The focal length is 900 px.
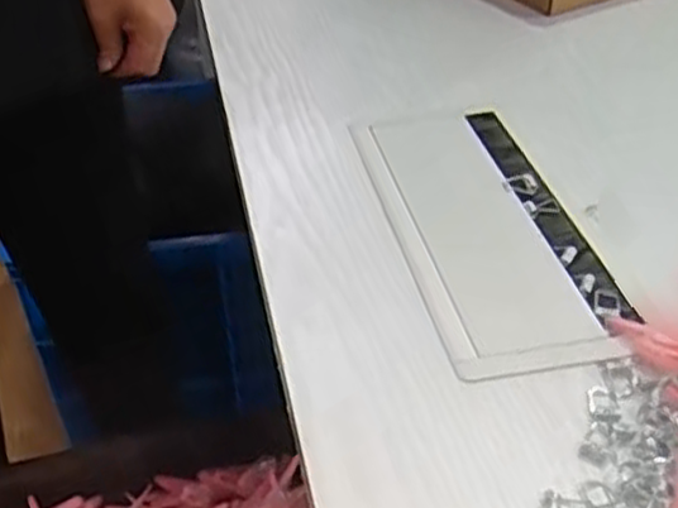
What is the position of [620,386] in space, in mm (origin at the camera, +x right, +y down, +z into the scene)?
(150, 70, 485)

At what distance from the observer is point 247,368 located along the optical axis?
1204 mm

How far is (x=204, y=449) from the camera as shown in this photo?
902 mm

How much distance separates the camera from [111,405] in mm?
1267

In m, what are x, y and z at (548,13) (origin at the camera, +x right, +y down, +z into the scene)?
(0.198, -0.229, 0.860)

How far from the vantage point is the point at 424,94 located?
738 millimetres

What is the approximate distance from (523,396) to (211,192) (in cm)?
70.4

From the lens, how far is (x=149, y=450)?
0.883m

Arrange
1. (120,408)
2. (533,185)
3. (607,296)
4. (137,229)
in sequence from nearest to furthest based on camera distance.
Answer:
(607,296), (533,185), (137,229), (120,408)

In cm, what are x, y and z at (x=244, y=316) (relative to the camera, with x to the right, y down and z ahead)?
(-12.6, 8.4, 119.4)

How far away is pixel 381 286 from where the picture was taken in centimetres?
55.5

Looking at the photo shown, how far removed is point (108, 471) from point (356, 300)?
44.4cm

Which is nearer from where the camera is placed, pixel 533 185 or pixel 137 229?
pixel 533 185

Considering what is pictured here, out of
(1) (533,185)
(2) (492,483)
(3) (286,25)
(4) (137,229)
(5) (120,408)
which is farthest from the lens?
(5) (120,408)

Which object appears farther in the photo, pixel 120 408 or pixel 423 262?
pixel 120 408

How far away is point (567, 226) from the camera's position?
0.597 metres

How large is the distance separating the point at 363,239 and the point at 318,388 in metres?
0.131

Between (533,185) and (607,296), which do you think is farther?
(533,185)

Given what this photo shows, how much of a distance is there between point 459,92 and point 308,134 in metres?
0.143

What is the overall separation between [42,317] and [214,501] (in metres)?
0.397

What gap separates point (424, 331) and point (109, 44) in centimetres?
33.9

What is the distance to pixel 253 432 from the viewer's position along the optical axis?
3.005 ft

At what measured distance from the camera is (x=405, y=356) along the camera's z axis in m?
0.510
